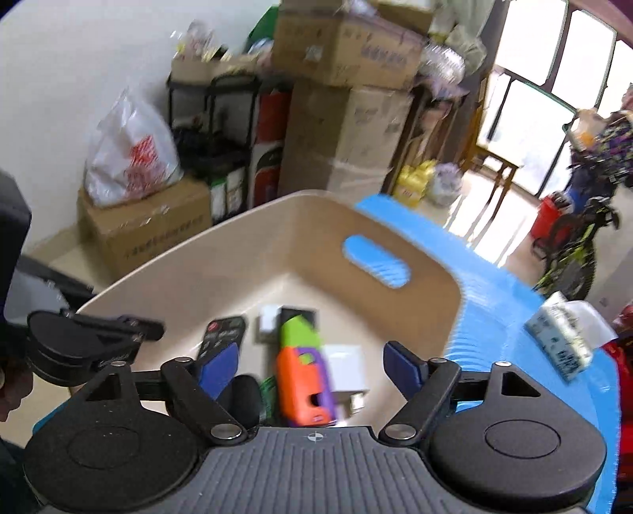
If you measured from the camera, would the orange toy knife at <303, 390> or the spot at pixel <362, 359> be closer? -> the orange toy knife at <303, 390>
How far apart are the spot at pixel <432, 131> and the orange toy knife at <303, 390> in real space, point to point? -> about 162 centimeters
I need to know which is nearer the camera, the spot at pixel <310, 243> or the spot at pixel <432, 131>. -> the spot at pixel <310, 243>
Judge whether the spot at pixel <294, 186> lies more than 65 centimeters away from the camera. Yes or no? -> yes
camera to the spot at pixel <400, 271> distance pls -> about 43 centimeters
